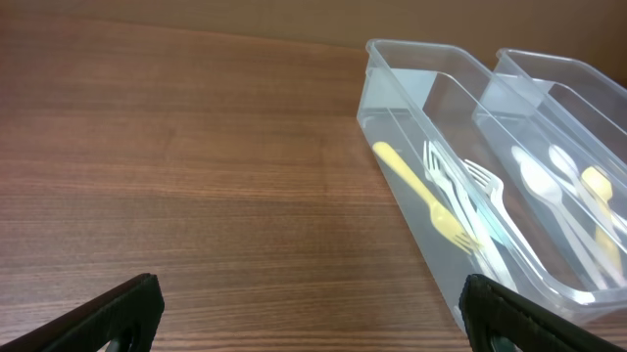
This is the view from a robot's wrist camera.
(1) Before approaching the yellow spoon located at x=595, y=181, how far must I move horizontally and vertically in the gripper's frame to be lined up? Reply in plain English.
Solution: The gripper should go 32.7 cm to the right and 9.4 cm down.
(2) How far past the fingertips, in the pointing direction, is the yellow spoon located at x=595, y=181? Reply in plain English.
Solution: 25.7 cm more.
